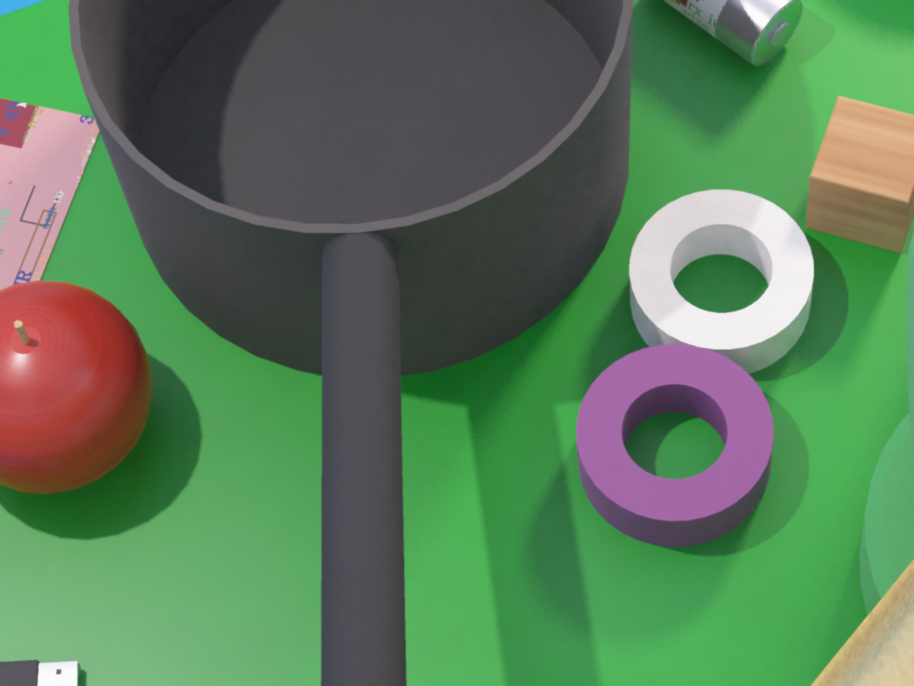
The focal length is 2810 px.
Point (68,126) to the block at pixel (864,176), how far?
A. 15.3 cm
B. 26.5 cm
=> B
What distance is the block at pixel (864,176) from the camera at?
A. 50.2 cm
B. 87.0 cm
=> B
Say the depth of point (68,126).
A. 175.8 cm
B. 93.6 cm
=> B
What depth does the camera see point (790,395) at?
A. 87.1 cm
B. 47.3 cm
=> A
